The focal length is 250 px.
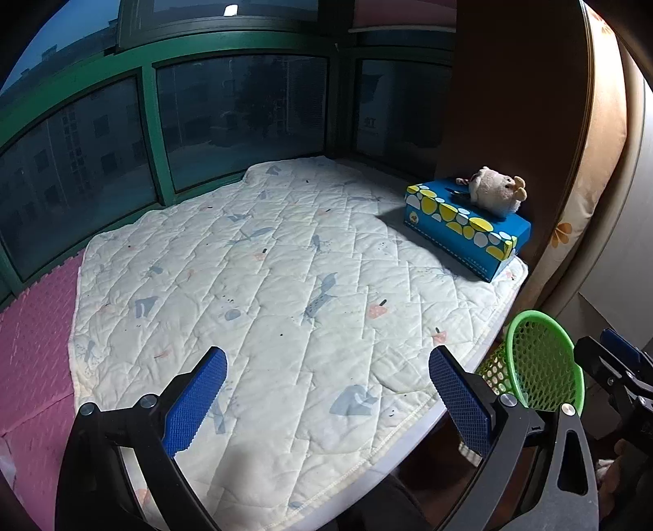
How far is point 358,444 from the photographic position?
203 millimetres

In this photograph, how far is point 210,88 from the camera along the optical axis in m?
0.484

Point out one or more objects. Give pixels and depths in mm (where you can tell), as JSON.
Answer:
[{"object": "green-framed window", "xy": [151, 134]}, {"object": "quilt", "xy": [265, 286], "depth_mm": 363}, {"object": "pink mat", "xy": [36, 347]}]

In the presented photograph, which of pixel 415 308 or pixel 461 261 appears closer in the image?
pixel 415 308

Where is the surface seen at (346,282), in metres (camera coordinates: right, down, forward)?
(0.031, 0.007, 0.370)

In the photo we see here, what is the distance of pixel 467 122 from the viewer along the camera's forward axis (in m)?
0.395

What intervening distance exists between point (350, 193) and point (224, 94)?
1.522ft

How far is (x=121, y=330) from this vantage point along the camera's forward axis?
0.281m

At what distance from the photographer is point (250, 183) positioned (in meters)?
0.657

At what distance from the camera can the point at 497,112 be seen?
1.086 feet

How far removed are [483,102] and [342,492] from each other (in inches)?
25.90

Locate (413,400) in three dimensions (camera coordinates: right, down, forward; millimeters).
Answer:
(94, 131, 235)

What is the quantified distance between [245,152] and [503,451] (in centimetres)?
82.6

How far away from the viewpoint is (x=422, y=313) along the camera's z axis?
32.7cm

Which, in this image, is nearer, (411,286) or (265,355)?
(265,355)

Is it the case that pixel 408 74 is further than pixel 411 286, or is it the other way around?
pixel 408 74

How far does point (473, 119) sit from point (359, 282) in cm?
42.8

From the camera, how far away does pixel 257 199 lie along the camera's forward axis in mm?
577
